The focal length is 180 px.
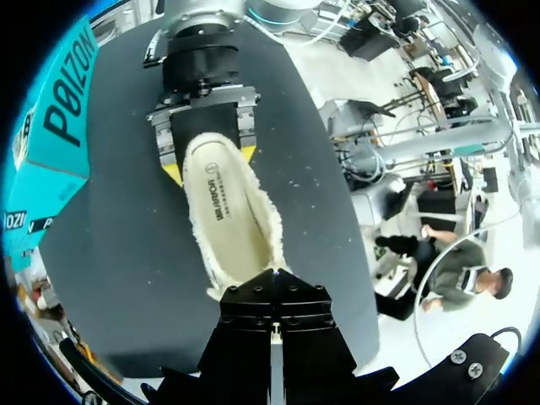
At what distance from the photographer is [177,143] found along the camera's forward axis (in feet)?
0.698

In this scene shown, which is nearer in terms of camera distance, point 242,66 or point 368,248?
point 242,66

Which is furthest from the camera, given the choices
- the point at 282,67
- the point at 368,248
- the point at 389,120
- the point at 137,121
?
the point at 389,120

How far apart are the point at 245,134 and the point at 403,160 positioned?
37.63 inches

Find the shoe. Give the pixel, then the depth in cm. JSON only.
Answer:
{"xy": [232, 212], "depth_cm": 19.9}

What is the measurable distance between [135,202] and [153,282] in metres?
0.116

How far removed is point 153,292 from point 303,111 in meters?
0.388

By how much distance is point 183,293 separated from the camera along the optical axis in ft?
0.703

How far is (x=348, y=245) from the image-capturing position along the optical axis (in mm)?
323

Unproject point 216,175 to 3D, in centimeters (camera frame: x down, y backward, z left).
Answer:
(-3.7, -20.5, 7.0)

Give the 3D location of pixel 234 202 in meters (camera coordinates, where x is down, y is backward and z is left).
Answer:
(-0.006, -0.200, 0.046)

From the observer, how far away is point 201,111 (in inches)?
8.77

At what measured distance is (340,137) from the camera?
0.934 m

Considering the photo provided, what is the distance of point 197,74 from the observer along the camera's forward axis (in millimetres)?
100

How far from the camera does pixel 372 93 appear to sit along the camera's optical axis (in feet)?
4.807

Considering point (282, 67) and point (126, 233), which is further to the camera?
point (282, 67)

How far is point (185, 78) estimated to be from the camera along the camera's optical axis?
0.331 ft

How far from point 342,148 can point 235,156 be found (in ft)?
2.952
